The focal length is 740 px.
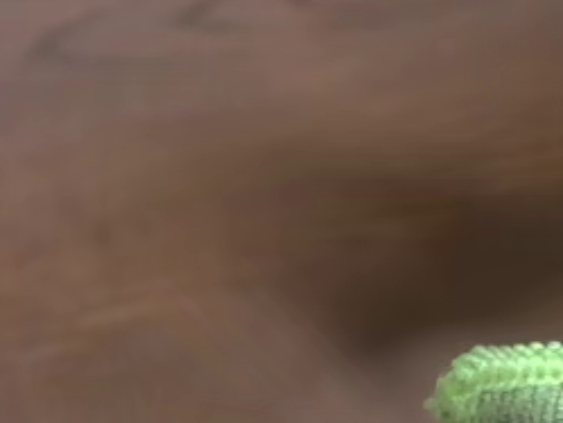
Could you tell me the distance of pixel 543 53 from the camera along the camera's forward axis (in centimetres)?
60.7

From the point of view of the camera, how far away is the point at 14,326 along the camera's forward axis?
0.51 m

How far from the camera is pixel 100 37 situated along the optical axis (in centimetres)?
63.5

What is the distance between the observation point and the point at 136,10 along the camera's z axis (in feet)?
2.13

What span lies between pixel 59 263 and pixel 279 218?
0.476 feet

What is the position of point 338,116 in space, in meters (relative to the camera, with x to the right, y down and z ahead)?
(0.046, -0.074, 0.584)

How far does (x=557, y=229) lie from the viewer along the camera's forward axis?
521 millimetres

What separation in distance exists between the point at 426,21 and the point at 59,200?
323 millimetres

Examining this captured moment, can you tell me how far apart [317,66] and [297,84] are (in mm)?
25

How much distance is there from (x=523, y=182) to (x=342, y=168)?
13.9 centimetres

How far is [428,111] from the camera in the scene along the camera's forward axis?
582mm

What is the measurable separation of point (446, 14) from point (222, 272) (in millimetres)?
302

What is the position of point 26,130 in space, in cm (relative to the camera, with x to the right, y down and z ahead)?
(-17.8, -5.9, 59.1)

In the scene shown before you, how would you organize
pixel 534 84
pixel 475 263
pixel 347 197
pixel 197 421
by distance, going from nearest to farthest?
1. pixel 197 421
2. pixel 475 263
3. pixel 347 197
4. pixel 534 84

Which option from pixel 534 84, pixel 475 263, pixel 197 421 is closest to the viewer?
pixel 197 421

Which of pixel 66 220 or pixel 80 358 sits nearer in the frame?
pixel 80 358

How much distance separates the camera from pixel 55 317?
51.4 cm

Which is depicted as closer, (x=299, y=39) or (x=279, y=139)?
(x=279, y=139)

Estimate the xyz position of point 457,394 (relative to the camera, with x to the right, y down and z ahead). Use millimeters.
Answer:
(23, 24, 93)

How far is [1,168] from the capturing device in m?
0.57

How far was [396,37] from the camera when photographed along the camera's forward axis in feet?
2.04

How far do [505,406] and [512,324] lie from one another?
0.42m

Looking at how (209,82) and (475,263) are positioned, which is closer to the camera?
(475,263)
